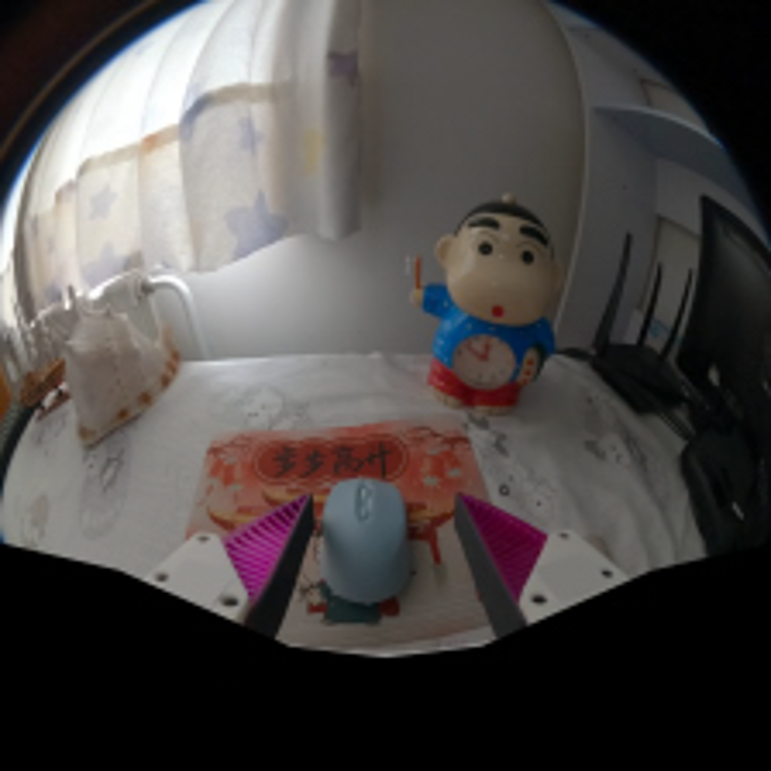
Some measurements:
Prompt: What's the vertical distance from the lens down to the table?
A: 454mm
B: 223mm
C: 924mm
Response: B: 223mm

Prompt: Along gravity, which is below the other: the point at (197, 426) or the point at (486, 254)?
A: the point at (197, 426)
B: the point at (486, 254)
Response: A: the point at (197, 426)

